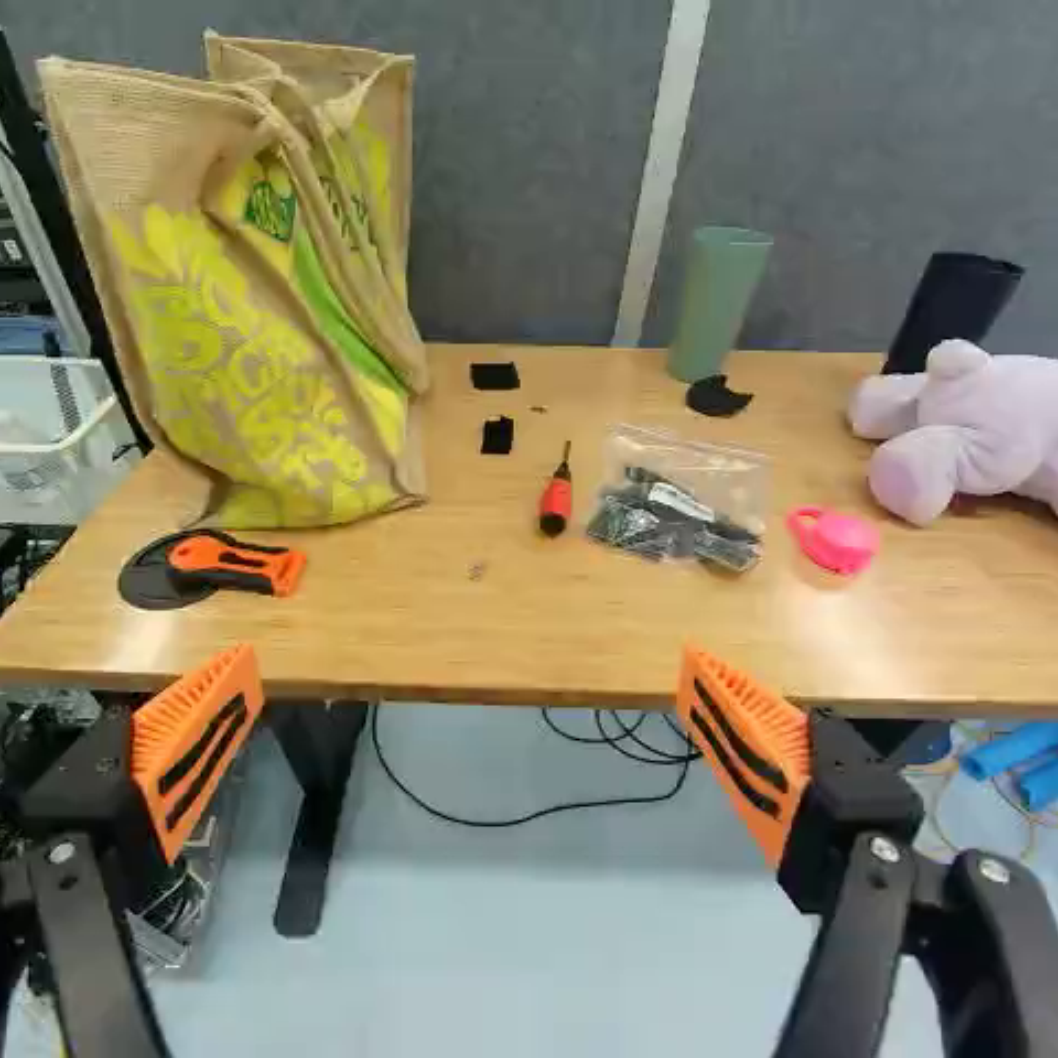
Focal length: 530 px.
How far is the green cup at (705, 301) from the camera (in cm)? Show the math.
Real span ≈ 7.5 cm
Endpoints: (683, 295), (744, 313)
Apparent span = √((744 − 683)² + (313 − 295)²) = 64 px
Distance = focal length × real span ÷ apparent span = 530 × 7.5 ÷ 64 = 62.1 cm
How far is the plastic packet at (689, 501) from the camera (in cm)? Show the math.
Real span ≈ 14.3 cm
Endpoints: (603, 483), (762, 517)
Apparent span = √((762 − 603)² + (517 − 483)²) = 163 px
Distance = focal length × real span ÷ apparent span = 530 × 14.3 ÷ 163 = 46.5 cm
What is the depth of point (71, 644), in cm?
36.7
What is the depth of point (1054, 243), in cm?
71.5
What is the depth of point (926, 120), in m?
0.639
